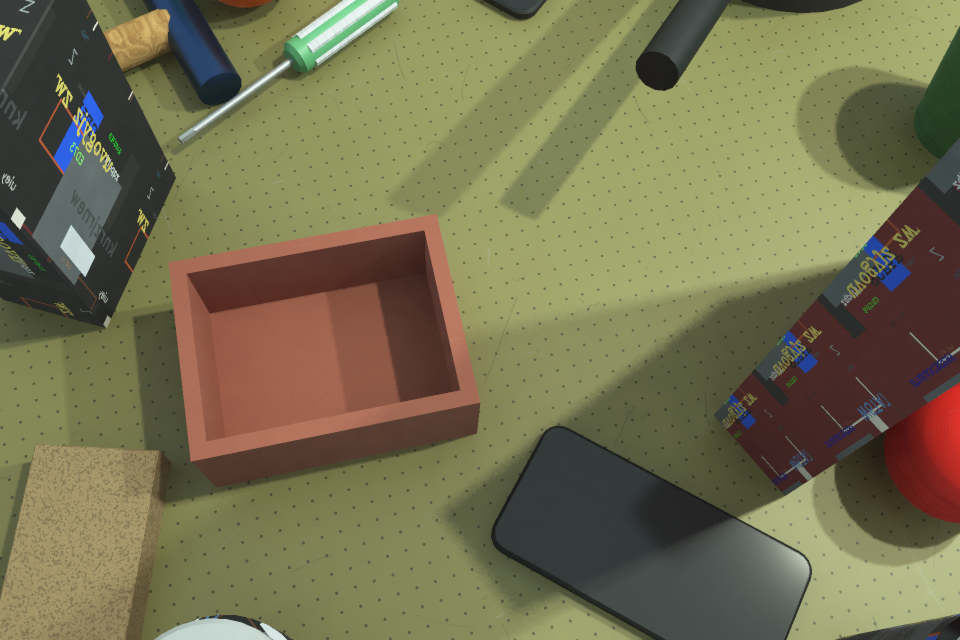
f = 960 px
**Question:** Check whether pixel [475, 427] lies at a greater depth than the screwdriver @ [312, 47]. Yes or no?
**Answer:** no

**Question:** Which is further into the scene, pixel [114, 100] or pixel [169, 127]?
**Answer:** pixel [169, 127]

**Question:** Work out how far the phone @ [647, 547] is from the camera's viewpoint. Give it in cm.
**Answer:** 48 cm

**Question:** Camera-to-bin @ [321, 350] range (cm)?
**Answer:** 51 cm

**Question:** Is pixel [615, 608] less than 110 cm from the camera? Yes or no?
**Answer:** yes

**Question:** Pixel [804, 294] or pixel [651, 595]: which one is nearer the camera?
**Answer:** pixel [651, 595]

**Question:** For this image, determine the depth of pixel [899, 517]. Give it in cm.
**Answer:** 49 cm

